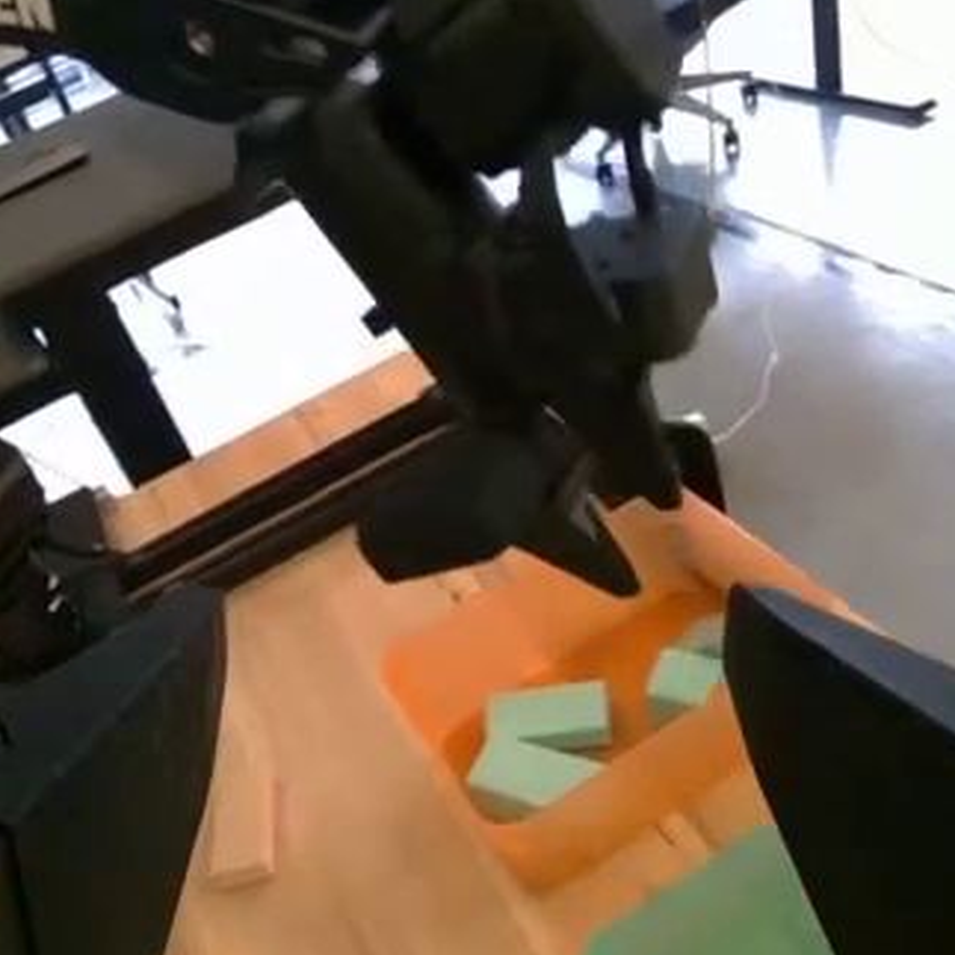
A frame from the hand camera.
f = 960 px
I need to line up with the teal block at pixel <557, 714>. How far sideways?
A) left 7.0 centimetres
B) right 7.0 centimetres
B
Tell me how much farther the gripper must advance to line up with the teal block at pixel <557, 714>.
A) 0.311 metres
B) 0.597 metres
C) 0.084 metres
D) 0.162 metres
A
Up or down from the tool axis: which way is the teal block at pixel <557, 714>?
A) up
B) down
B
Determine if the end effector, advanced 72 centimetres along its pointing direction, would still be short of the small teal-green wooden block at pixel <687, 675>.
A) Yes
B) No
B
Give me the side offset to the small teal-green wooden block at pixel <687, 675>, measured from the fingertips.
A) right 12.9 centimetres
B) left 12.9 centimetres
A
